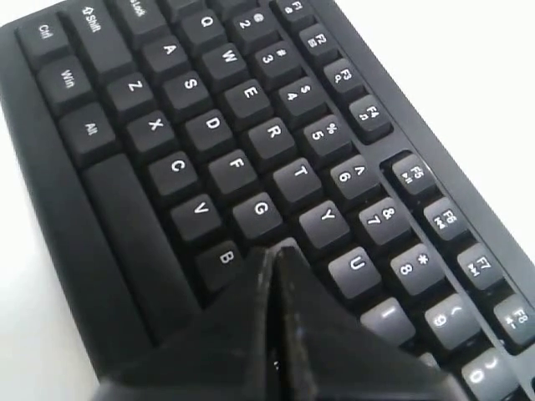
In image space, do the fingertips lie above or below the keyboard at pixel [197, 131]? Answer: below
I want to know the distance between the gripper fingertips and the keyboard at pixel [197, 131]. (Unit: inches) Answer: 2.7 in
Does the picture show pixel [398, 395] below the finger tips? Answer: yes
